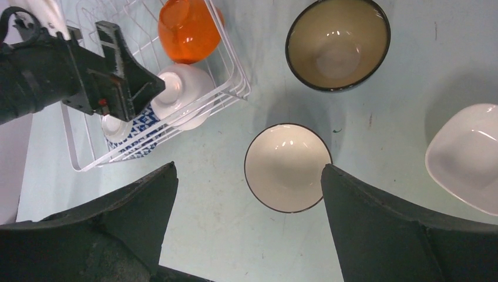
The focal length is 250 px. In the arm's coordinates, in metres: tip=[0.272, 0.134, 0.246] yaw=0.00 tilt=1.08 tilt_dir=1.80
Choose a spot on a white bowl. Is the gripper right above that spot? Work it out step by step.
White bowl: pixel (288, 155)
Where the gripper would land: (313, 174)
Offset right in the picture ≈ -0.036 m
Offset up in the picture ≈ 0.028 m
Picture right, in the arm's axes = (cos(yaw), sin(yaw)) = (cos(0.00), sin(0.00)) = (1.000, 0.000)
Picture up, in the arm's axes = (-sin(yaw), cos(yaw)) = (0.000, 1.000)
Move = offset right * picture right + offset up * picture up = -0.036 * (1.000, 0.000) + 0.028 * (0.000, 1.000) = (-0.036, 0.028) m
Target = tip + move = (0.272, 0.134) + (-0.036, 0.028) = (0.236, 0.162) m
Distance to move = sqrt((-0.036)^2 + 0.028^2) = 0.046 m
Lined up (within 0.02 m)? 0.046 >= 0.02, so no
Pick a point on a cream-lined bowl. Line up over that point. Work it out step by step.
Cream-lined bowl: pixel (339, 32)
Where the gripper would land: (313, 174)
Offset right in the picture ≈ 0.046 m
Offset up in the picture ≈ 0.194 m
Picture right, in the arm's axes = (cos(yaw), sin(yaw)) = (cos(0.00), sin(0.00)) = (1.000, 0.000)
Picture up, in the arm's axes = (-sin(yaw), cos(yaw)) = (0.000, 1.000)
Move = offset right * picture right + offset up * picture up = 0.046 * (1.000, 0.000) + 0.194 * (0.000, 1.000) = (0.046, 0.194) m
Target = tip + move = (0.272, 0.134) + (0.046, 0.194) = (0.318, 0.328) m
Distance to move = sqrt(0.046^2 + 0.194^2) = 0.199 m
Lined up to begin with (within 0.02 m)? 0.199 >= 0.02, so no
